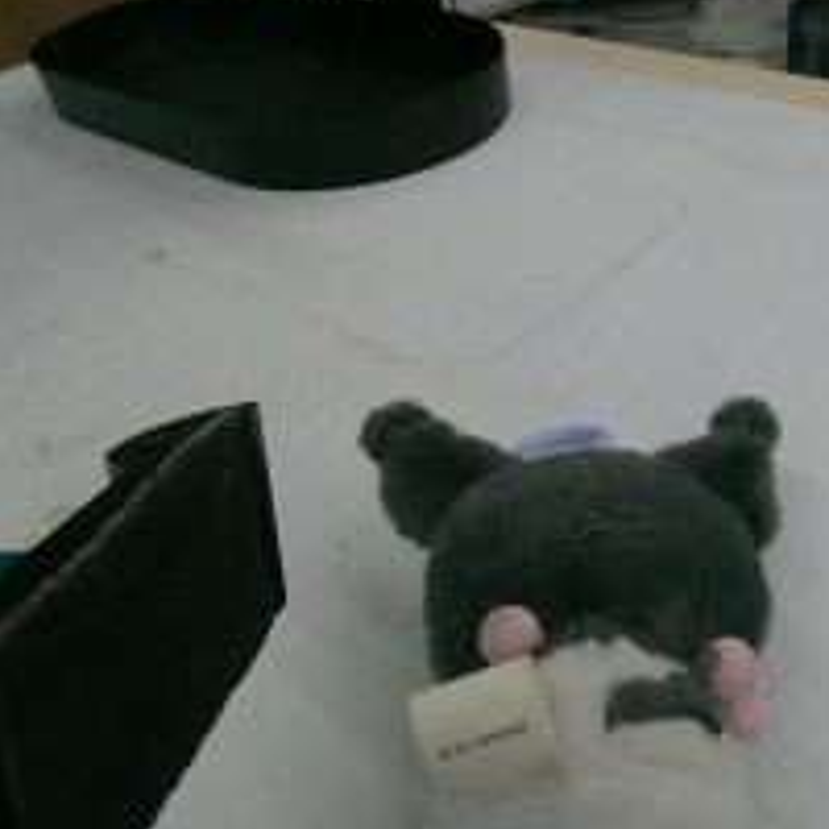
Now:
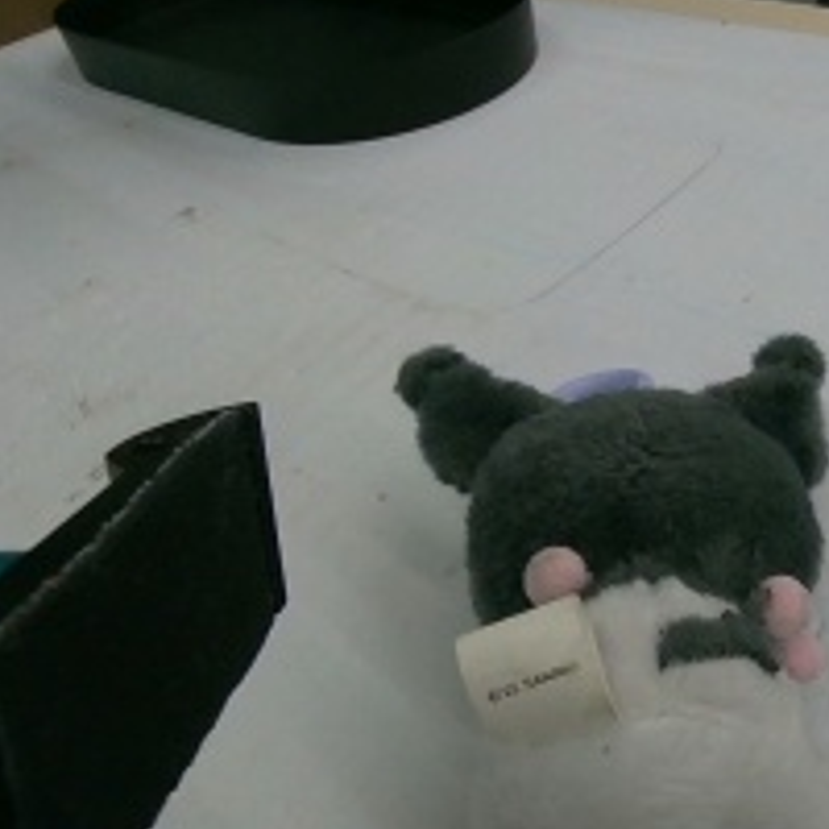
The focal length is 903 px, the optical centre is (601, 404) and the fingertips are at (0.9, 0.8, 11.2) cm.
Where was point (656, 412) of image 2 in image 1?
[613, 474]
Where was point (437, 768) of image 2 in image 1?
[386, 825]
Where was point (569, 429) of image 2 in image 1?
[528, 489]
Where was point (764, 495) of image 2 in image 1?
[715, 557]
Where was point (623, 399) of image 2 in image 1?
[582, 460]
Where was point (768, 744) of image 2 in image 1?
[711, 804]
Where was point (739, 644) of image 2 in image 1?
[686, 705]
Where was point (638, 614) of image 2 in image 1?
[589, 674]
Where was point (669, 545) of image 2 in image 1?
[621, 605]
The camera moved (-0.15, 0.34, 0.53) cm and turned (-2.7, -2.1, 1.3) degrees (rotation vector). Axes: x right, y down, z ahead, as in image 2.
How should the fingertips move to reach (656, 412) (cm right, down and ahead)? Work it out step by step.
In image 1: (613, 474)
Lens distortion: small
Without the rotation = (613, 474) rotated by (2.7, 2.1, -1.3) degrees = (647, 431)
Parallax in y = 431 - 412 = 19 px
Pixels from centre = 431 - 404 = 27 px
Depth = (focal length * move down - pixels from centre * move ahead) / parallax = (903 * 0.34 - 27 * 0.53) / 19 = (307.02 - 14.31) / 19 = 292.71 / 19 = 15.4 cm
Right of the camera = (x - centre x) * depth / focal length = (656 - 601) * 15.4 / 903 = 0.9 cm
Down from the camera = (y - centre y) * depth / focal length = (412 - 404) * 15.4 / 903 = 0.1 cm
From the fingertips = (right, down, depth) - fingertips = (0.9, 0.1, 15.4) - (0.9, 0.8, 11.2) = (0.0, -0.7, 4.2) cm
If I closed now, would that point be between the fingertips? no
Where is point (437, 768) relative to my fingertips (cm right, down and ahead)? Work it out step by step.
In image 1: (386, 825)
Lens distortion: small
Without the rotation = (386, 825) rotated by (2.7, 2.1, -1.3) degrees = (434, 776)
Parallax in y = 776 - 768 = 8 px, too small to triangulate
Depth by eye ~ 16.7 cm
Right of the camera = (x - centre x) * depth / focal length = (437 - 601) * 16.7 / 903 = -3.0 cm
Down from the camera = (y - centre y) * depth / focal length = (768 - 404) * 16.7 / 903 = 6.7 cm
From the fingertips = (right, down, depth) - fingertips = (-3.0, 6.7, 16.7) - (0.9, 0.8, 11.2) = (-3.9, 5.9, 5.5) cm
If I closed now, would that point be between the fingertips? no
